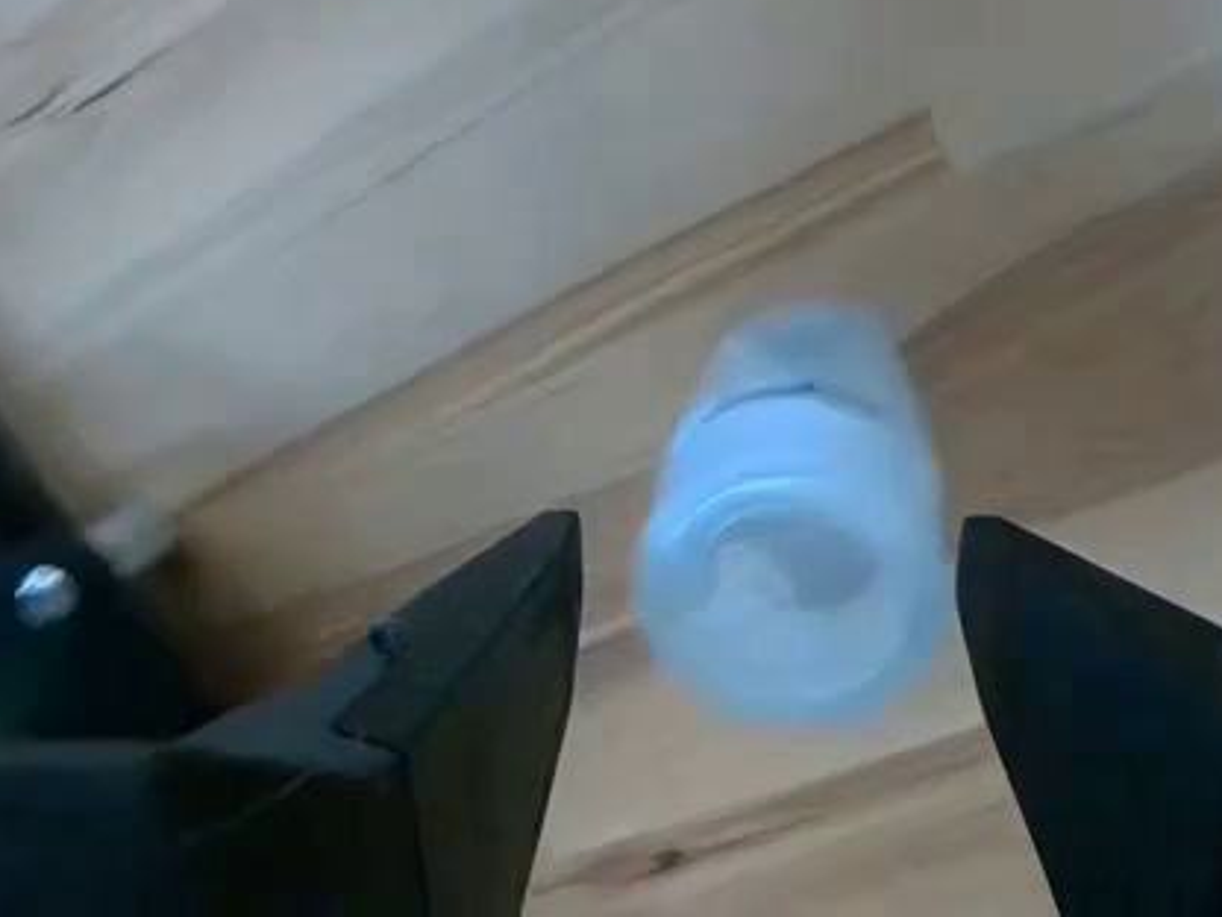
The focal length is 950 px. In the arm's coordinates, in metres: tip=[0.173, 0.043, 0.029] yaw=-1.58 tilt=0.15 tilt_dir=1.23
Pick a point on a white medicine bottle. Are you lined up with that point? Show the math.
White medicine bottle: pixel (785, 521)
Where the gripper would land: (789, 561)
Gap right in the picture: about 0.000 m
Gap up in the picture: about 0.008 m
Picture right, in the arm's axes = (cos(yaw), sin(yaw)) = (cos(-1.58), sin(-1.58)) = (-0.009, -1.000)
Picture up, in the arm's axes = (-sin(yaw), cos(yaw)) = (1.000, -0.009)
Move = gap right * picture right + gap up * picture up = 0.000 * (-0.009, -1.000) + 0.008 * (1.000, -0.009) = (0.008, 0.000) m
Goal = tip + move = (0.173, 0.043) + (0.008, 0.000) = (0.181, 0.043) m
Distance to move = sqrt(0.008^2 + 0.000^2) = 0.008 m
Lined up (within 0.02 m)? 0.008 < 0.02, so yes
